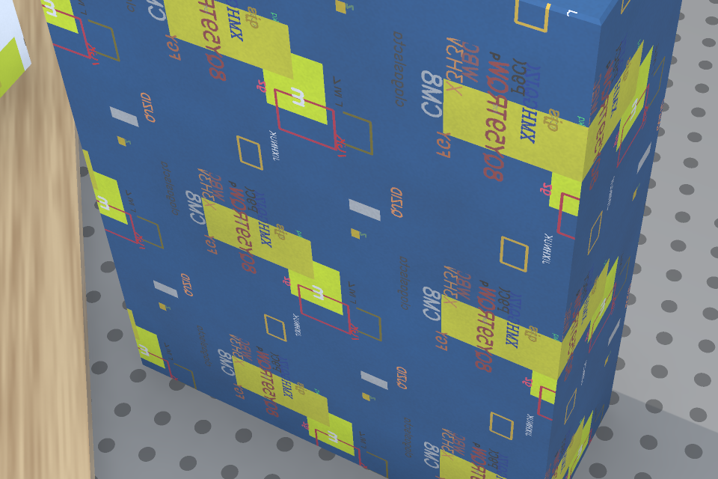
**Question:** Tell me the distance from the viewpoint to point (328, 209). Tell me briefly.
**Answer:** The estimated depth of point (328, 209) from the camera is 13.6in.

**Question:** Looking at this photo, what's the depth of point (603, 72)? Tell me briefly.
**Answer:** The camera is separated from point (603, 72) by 10.7in.

**Question:** How much distance separates the camera from point (494, 378)? Tell me briefly.
**Answer:** Point (494, 378) is at a depth of 14.2in.

**Question:** How far is point (210, 156) from where the picture was taken? Use a full sentence.
**Answer:** The distance from the camera to point (210, 156) comes out to 14.0in.

**Question:** Tell me how far into the scene point (580, 431) sits, measured from the camera. Tell me briefly.
**Answer:** Looking through the camera, point (580, 431) is about 16.2in away.

**Question:** In terms of distance to the camera, which is greater: point (103, 251) or point (361, 246)? Use a full sentence.
**Answer:** Depth comparison of point (103, 251) and point (361, 246): the farther is point (103, 251).

**Question:** I'd like to know the distance between point (103, 251) and point (494, 378). Use a full sentence.
**Answer:** In the real scene, point (103, 251) and point (494, 378) are separated by 7.8in, point to point.

**Question:** How much distance lies between point (210, 156) and point (328, 209), point to point? Use a full sentence.
**Answer:** The direct distance between point (210, 156) and point (328, 209) works out to 1.4in.

